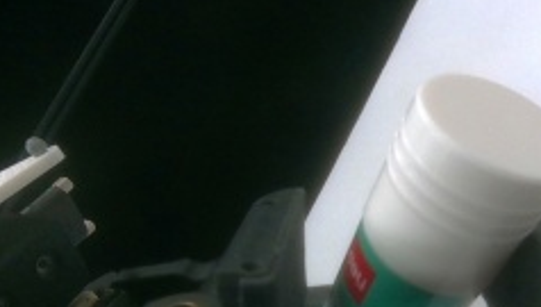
Check: the spot at pixel (419, 155) nearer than 11cm to camera? True or false? True.
In this picture, how far from the camera is the spot at pixel (217, 23)? 122.6cm.
Estimate the camera's range to the spot at pixel (123, 87). 118.6cm.
Find the distance between the spot at pixel (487, 176) and the spot at pixel (123, 87). 118.6cm.
